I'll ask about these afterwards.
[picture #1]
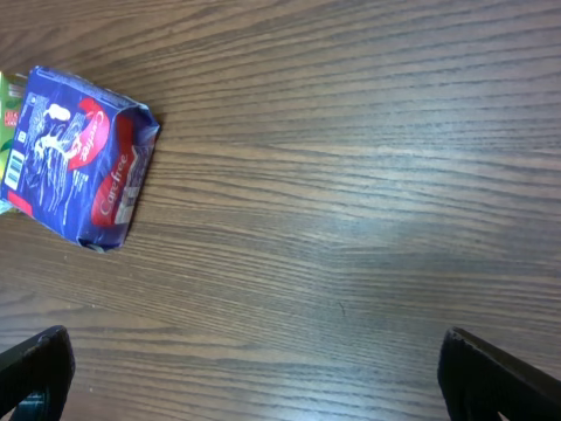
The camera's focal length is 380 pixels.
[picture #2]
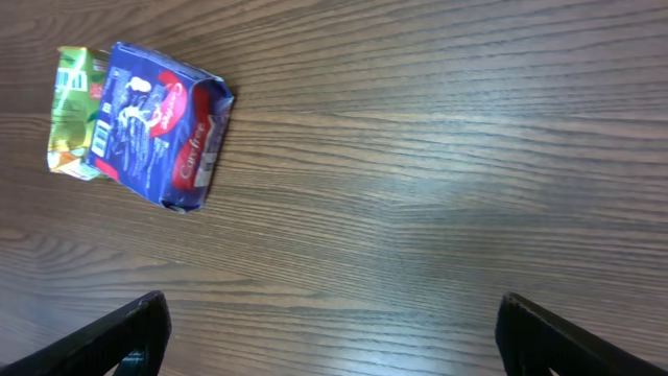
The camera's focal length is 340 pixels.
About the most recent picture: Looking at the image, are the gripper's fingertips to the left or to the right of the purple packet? right
